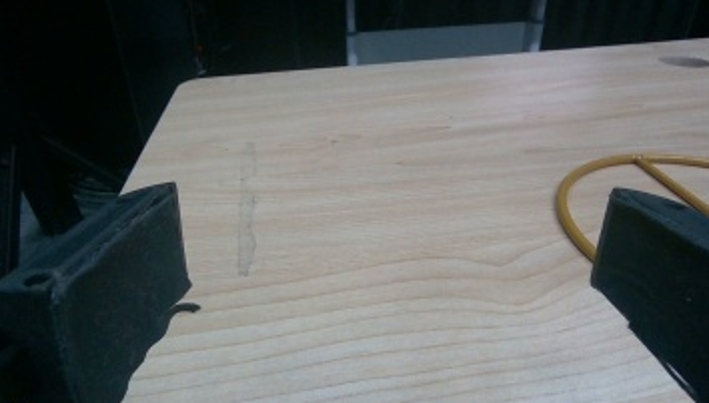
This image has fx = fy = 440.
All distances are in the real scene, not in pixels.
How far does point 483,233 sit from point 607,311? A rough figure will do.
Around 7 cm.

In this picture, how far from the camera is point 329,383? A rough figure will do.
Around 16 cm.

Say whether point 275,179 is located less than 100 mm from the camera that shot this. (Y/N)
N.

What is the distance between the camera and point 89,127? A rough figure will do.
Around 119 cm.

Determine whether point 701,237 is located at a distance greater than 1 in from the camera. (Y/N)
Y.

